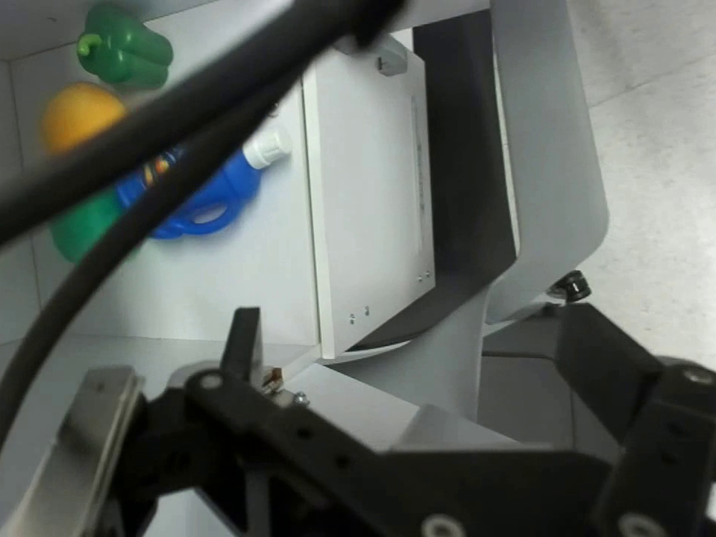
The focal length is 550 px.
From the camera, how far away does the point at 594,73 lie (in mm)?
1021

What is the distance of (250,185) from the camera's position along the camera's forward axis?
1.144 ft

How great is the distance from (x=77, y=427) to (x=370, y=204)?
354mm

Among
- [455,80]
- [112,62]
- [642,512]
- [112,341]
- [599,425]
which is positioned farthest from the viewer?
[599,425]

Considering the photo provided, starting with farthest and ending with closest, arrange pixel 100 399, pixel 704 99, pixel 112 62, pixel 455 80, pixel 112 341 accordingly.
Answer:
pixel 704 99 > pixel 455 80 > pixel 112 341 > pixel 112 62 > pixel 100 399

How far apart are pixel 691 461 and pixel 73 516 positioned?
0.304 feet

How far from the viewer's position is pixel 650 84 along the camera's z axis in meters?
0.994

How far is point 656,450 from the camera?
3.54 inches

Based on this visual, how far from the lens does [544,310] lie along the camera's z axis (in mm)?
810

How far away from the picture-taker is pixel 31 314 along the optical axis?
45.0cm

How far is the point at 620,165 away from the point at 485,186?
554 millimetres

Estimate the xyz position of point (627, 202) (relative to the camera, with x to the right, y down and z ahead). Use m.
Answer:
(0.483, -0.119, 1.029)

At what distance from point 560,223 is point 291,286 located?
22.6cm

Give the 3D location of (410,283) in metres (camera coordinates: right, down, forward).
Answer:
(0.049, 0.014, 0.528)

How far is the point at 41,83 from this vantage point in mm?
428

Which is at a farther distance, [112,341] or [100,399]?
[112,341]

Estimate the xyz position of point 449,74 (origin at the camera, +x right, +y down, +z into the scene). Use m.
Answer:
(0.100, -0.215, 0.618)

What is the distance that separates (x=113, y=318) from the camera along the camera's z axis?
428 millimetres

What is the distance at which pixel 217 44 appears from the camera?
1.204ft

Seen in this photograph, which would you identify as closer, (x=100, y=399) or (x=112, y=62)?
(x=100, y=399)

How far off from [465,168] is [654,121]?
57.4 centimetres

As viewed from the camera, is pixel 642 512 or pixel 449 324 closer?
pixel 642 512

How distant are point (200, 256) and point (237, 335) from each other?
272mm
